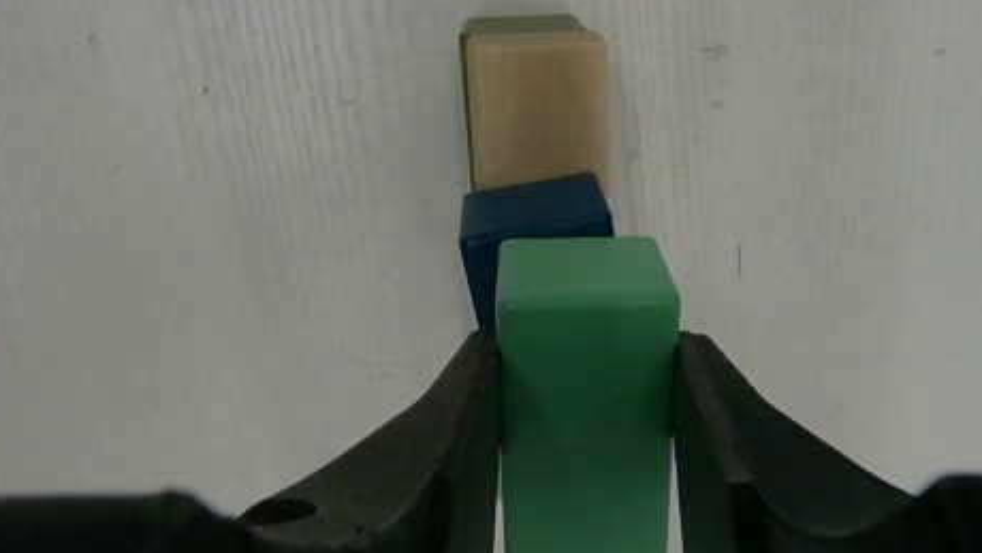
Hey, is the green block located at [590, 306] within 0.04 m of your fingertips right now?
A: Yes B: No
Answer: A
Suppose you drive the end effector forward by 0.05 m. Would you still come up short of the dark blue block located at [566, 206]?
A: Yes B: No
Answer: B
How far does the hand have to reach forward to get level with the tan block located at [536, 86]?
A: 0.055 m B: 0.027 m C: 0.109 m D: 0.217 m
Answer: A
